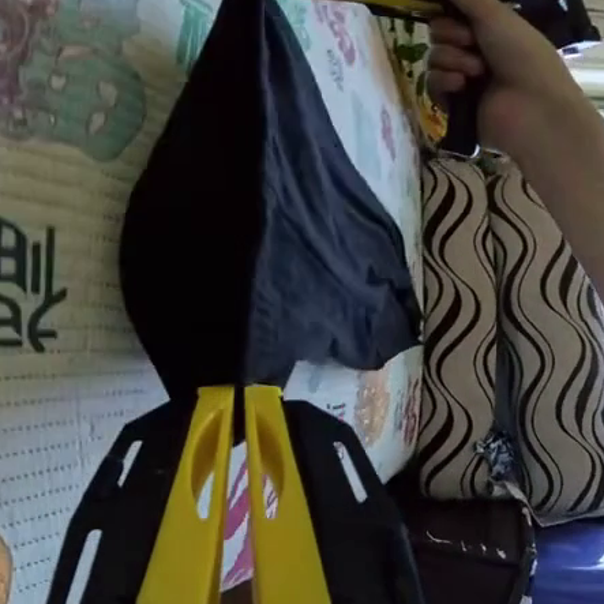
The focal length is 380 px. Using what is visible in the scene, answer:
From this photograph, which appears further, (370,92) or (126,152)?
(370,92)

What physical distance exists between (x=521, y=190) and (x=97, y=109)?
138.3cm

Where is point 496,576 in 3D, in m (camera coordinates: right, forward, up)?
(0.475, 0.668, -0.584)

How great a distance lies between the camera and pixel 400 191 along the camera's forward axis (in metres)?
0.979

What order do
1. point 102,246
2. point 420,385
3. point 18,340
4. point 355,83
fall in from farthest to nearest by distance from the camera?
point 420,385 → point 355,83 → point 102,246 → point 18,340

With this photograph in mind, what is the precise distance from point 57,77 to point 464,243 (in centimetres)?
124.0

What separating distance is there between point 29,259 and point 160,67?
19.7cm

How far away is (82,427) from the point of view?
20.7 cm

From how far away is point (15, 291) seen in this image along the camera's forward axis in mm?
176

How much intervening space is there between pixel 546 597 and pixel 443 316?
0.851 m

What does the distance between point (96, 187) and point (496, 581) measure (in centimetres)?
100.8

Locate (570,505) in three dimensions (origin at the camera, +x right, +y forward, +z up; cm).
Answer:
(88.2, 94.3, -57.6)

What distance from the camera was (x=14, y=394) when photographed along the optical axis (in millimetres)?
170

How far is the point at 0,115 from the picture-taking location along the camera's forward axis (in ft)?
0.541

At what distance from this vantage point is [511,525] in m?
0.839

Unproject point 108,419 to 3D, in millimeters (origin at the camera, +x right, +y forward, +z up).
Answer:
(-129, 225, -75)

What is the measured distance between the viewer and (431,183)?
1278 millimetres

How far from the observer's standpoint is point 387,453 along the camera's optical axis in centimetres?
83.9

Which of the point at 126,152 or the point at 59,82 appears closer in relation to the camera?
the point at 59,82

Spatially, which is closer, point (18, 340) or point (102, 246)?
point (18, 340)

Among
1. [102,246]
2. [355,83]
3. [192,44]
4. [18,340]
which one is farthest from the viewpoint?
[355,83]

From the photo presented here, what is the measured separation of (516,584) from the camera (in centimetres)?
64.0

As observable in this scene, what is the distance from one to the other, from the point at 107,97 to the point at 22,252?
129 mm
